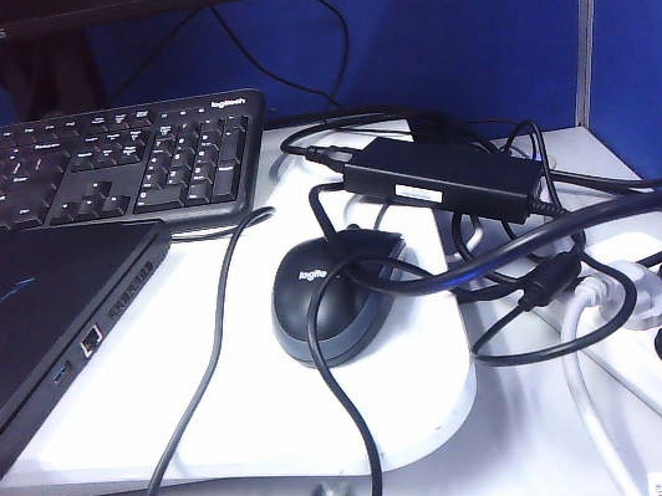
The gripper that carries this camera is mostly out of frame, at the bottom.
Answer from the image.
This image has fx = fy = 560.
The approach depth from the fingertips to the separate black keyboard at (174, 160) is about 351 mm.
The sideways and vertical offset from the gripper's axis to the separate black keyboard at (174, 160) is 160 mm left and 74 mm down.
